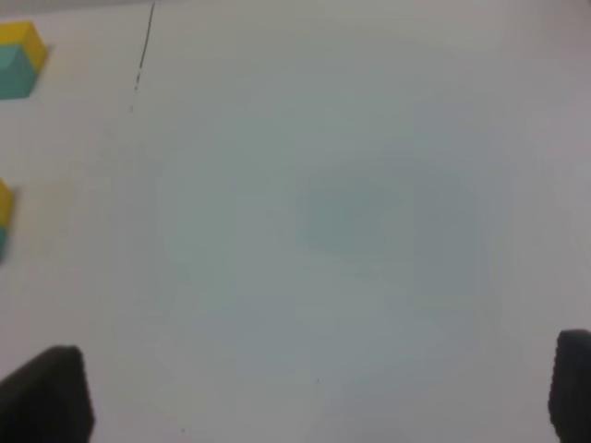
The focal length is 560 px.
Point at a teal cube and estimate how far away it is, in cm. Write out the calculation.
Position in the image: (17, 71)
Endpoints: (18, 44), (18, 97)
Size in the image = 97 - 44 = 53 px
Physical size ≈ 5.0 cm
Distance from the camera = focal length · physical size / size in the image = 560 · 5.0 / 53 = 52.8 cm
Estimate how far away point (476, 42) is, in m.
0.574
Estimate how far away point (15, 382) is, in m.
0.099
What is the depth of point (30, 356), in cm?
38.7
